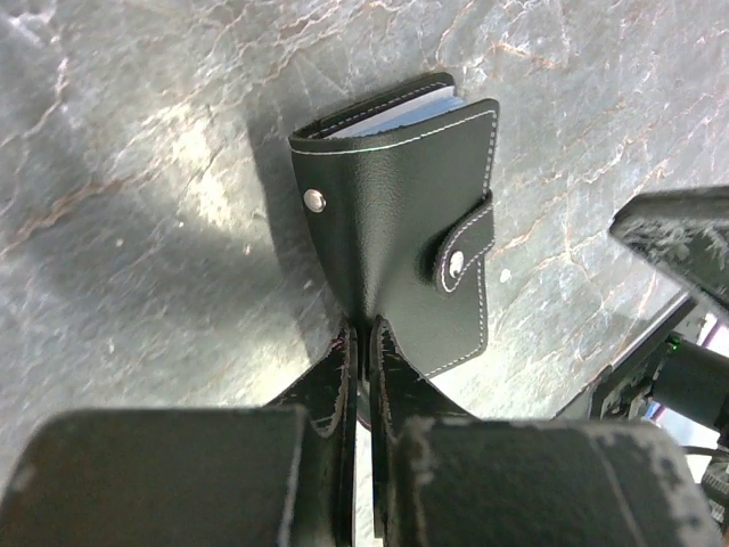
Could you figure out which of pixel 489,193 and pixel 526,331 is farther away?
It would be pixel 526,331.
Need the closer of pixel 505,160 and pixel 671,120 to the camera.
That would be pixel 505,160.
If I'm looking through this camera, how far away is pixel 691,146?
About 12.3 inches.
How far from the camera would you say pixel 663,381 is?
The depth is 15.1 inches.
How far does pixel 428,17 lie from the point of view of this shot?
The camera is 5.6 inches from pixel 428,17.
